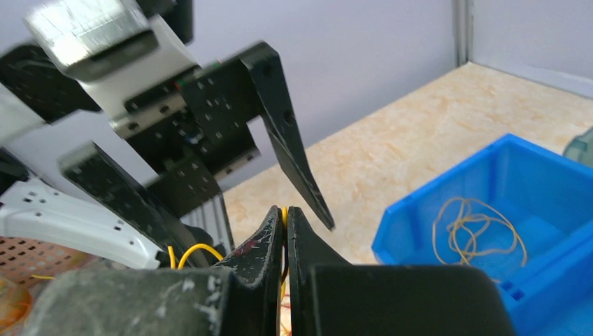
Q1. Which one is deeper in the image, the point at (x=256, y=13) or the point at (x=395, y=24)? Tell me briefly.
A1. The point at (x=395, y=24), I'd say.

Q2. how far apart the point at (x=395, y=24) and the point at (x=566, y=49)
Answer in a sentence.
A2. It's about 33.3 centimetres.

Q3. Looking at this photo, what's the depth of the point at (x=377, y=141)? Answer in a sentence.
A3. The camera is 66.7 centimetres from the point at (x=377, y=141).

